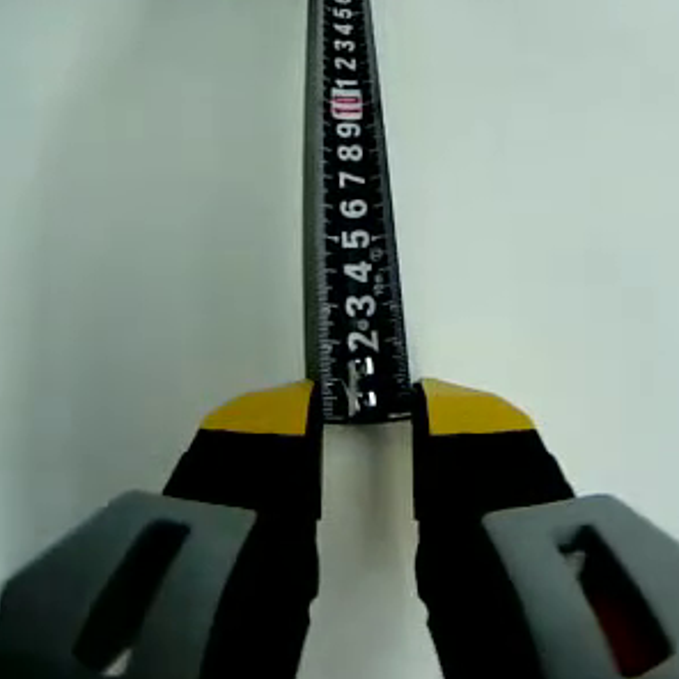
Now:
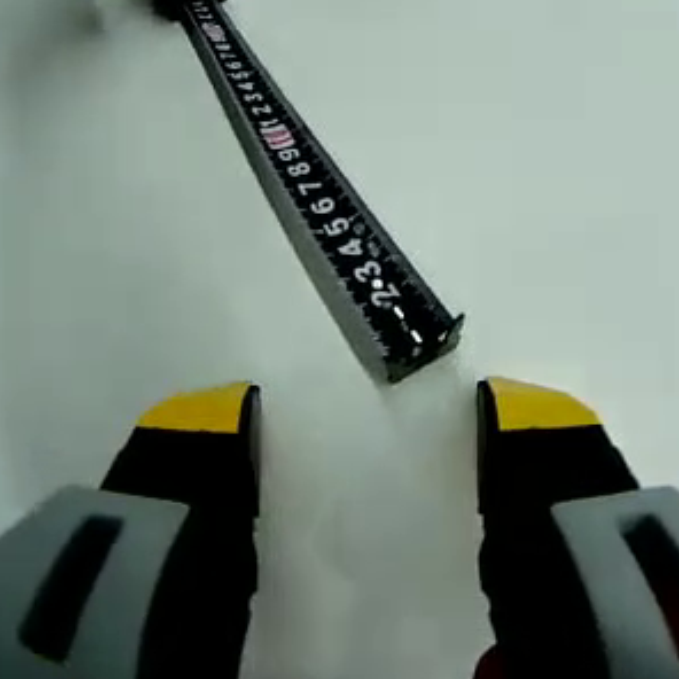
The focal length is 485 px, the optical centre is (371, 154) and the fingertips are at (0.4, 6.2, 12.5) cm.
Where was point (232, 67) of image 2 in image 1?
[339, 1]
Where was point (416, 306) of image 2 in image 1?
[387, 371]
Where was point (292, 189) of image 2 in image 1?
[330, 175]
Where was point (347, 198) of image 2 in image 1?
[381, 211]
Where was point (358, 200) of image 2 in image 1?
[390, 220]
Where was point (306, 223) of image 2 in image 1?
[324, 223]
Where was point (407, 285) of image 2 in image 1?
[389, 344]
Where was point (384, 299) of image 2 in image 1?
[360, 345]
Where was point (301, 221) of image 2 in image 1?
[321, 218]
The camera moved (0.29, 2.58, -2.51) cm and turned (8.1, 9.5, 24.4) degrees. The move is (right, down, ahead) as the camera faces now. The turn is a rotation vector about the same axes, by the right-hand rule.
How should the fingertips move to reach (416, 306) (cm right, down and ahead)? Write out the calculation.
In image 1: (387, 371)
Lens distortion: noticeable, but triangulation still works here
Without the rotation = (387, 371) rotated by (-8.1, -9.5, -24.4) degrees = (417, 444)
Shift in y = 444 - 306 = 138 px
Pixels from centre = 444 - 154 = 290 px
Depth = (focal length × move down - pixels from centre × move ahead) / shift = (485 × 2.58 - 290 × (-2.51)) / 138 = (1251.3 - (-727.9)) / 138 = 1979.2 / 138 = 14.3 cm
Right of the camera ≈ 1.4 cm
Down from the camera ≈ 4.7 cm
From the fingertips = (right, down, depth) - fingertips = (1.4, 4.7, 14.3) - (0.4, 6.2, 12.5) = (1.0, -1.5, 1.8) cm
Between the fingers? no
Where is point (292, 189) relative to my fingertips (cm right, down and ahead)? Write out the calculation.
In image 1: (330, 175)
Lens distortion: small
Without the rotation = (330, 175) rotated by (-8.1, -9.5, -24.4) degrees = (276, 277)
Shift in y = 277 - 189 = 88 px
Pixels from centre = 277 - 154 = 123 px
Depth = (focal length × move down - pixels from centre × move ahead) / shift = (485 × 2.58 - 123 × (-2.51)) / 88 = (1251.3 - (-308.73)) / 88 = 1560.03 / 88 = 17.7 cm
Right of the camera = (x - centre x) × depth / focal length = (292 - 371) × 17.7 / 485 = -2.9 cm
Down from the camera = (y - centre y) × depth / focal length = (189 - 154) × 17.7 / 485 = 1.3 cm
From the fingertips = (right, down, depth) - fingertips = (-2.9, 1.3, 17.7) - (0.4, 6.2, 12.5) = (-3.3, -4.9, 5.2) cm
Between the fingers? no
